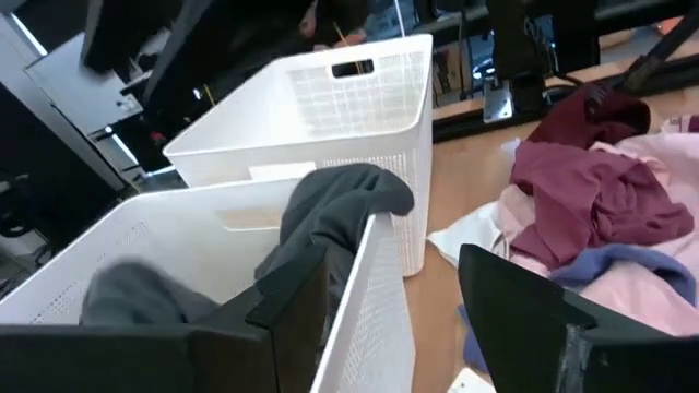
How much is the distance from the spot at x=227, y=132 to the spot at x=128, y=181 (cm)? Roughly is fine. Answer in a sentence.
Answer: A straight line from the spot at x=227, y=132 to the spot at x=128, y=181 would be 393 centimeters long.
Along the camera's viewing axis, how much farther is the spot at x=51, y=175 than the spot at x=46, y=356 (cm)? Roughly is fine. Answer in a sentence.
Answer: The range offset of the spot at x=51, y=175 beyond the spot at x=46, y=356 is 331 centimeters.
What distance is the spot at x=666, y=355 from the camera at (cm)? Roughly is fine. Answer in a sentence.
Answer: From the viewpoint of this photo, the spot at x=666, y=355 is 4 centimeters away.
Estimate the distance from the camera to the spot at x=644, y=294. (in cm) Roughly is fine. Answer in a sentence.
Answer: The camera is separated from the spot at x=644, y=294 by 29 centimeters.
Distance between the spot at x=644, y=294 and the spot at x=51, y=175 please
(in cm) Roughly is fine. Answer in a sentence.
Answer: The Euclidean distance from the spot at x=644, y=294 to the spot at x=51, y=175 measures 438 centimeters.
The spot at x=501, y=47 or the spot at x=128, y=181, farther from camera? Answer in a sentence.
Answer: In terms of distance to the camera, between the spot at x=501, y=47 and the spot at x=128, y=181 the larger belongs to the spot at x=128, y=181.
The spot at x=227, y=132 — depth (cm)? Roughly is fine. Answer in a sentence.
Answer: By my estimate, the spot at x=227, y=132 is 51 centimeters from the camera.
